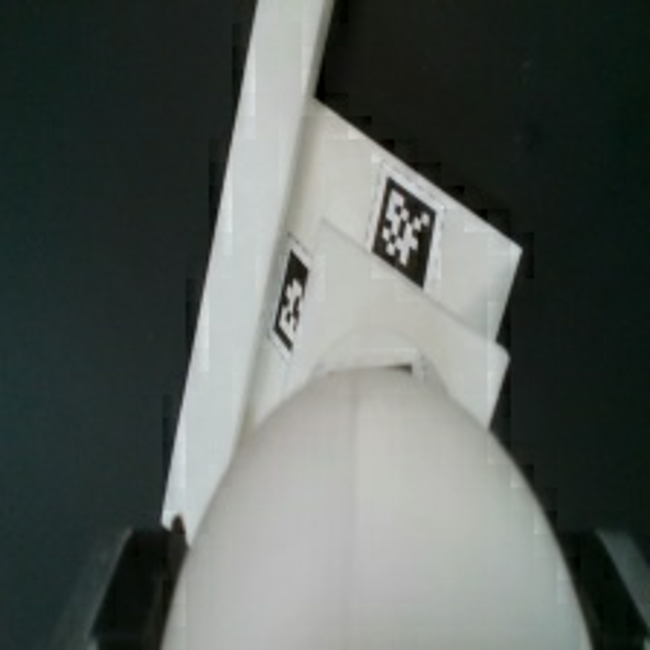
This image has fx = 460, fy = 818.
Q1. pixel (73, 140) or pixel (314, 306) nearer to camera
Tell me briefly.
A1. Should be pixel (314, 306).

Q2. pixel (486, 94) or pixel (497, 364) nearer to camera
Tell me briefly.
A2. Should be pixel (497, 364).

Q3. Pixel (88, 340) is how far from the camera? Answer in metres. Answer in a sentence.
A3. Its depth is about 0.201 meters.

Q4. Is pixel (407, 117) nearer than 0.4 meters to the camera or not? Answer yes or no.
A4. yes

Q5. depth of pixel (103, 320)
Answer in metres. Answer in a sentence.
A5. It's roughly 0.199 meters from the lens.

